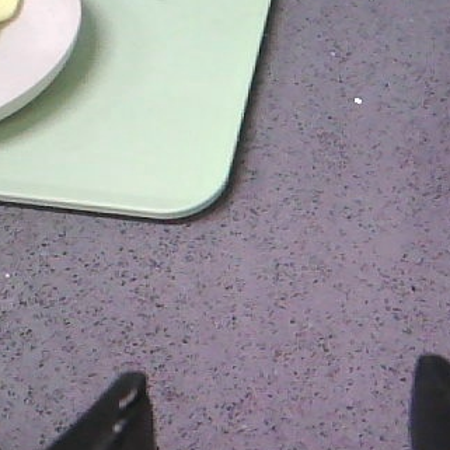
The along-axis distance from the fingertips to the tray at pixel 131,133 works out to 32.5 centimeters.
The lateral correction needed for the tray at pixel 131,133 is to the left.
